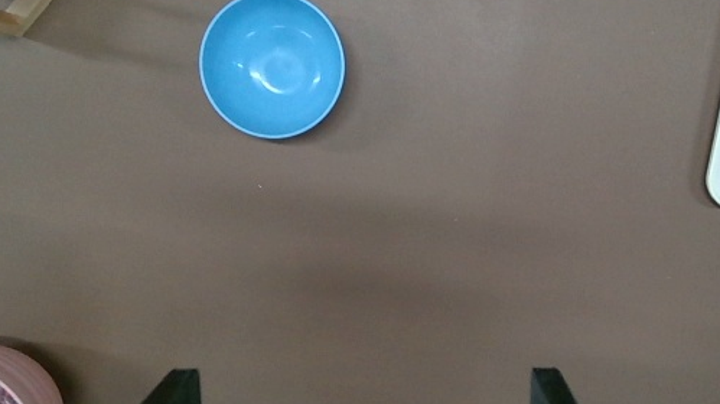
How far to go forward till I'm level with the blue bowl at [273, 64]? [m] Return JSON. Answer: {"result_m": 0.401}
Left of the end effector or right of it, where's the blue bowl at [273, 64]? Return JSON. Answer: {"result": "left"}
